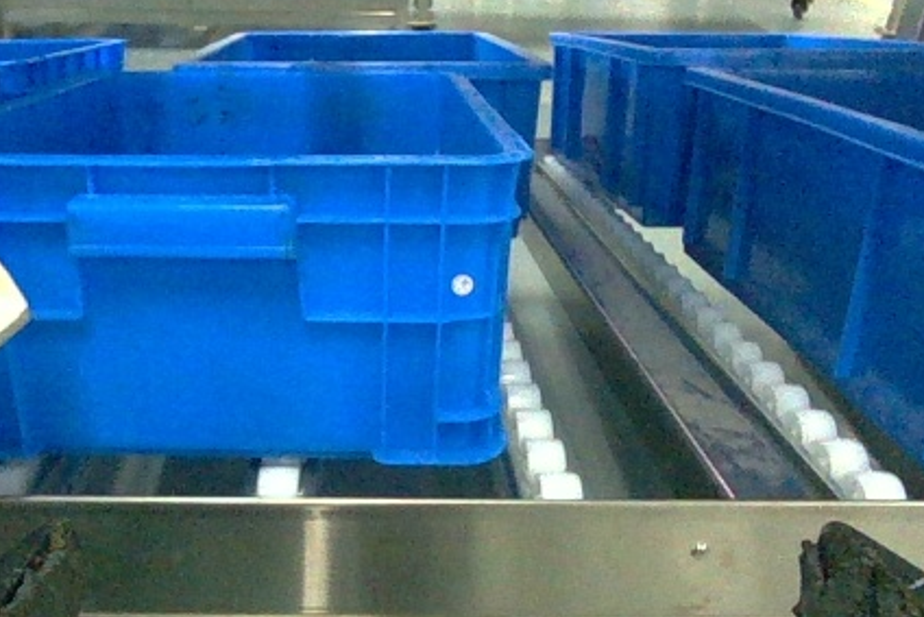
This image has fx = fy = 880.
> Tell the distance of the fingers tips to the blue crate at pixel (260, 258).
about 305 millimeters
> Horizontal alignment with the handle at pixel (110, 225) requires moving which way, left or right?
left
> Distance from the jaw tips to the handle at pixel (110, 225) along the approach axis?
about 289 millimeters
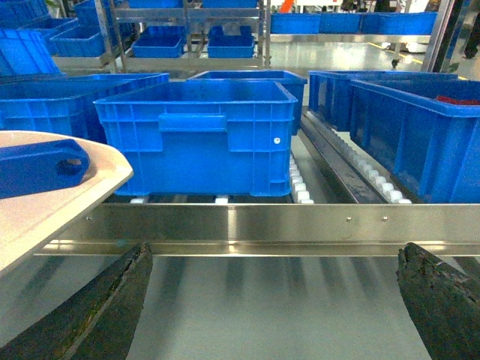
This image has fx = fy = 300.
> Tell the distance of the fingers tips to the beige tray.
about 254 millimeters
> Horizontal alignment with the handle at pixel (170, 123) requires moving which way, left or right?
left
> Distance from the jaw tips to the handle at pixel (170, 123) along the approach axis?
about 362 millimeters
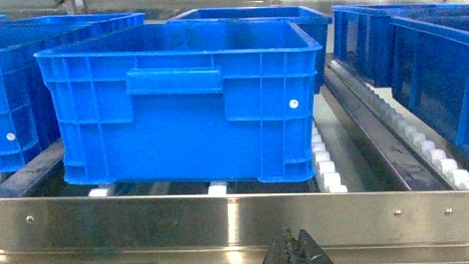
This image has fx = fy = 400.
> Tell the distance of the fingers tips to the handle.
about 362 millimeters
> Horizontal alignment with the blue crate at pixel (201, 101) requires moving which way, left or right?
left
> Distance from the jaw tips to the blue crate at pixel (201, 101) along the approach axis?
about 339 millimeters
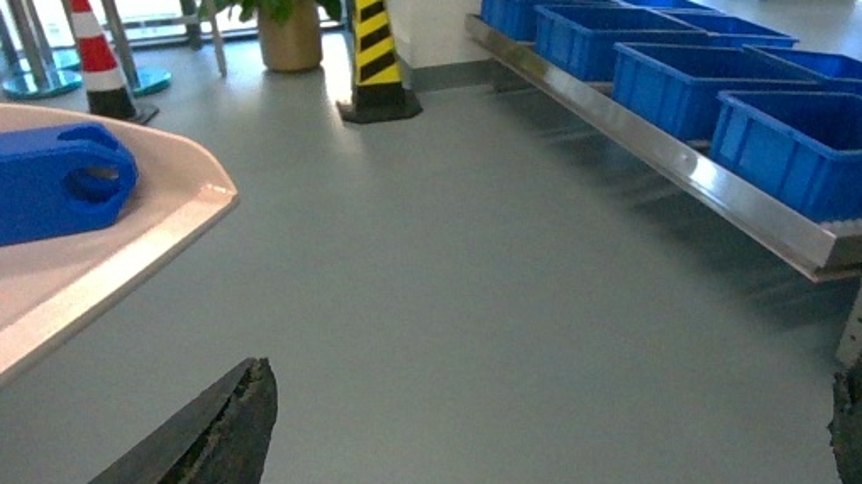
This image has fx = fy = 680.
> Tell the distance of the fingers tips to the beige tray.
about 255 millimeters
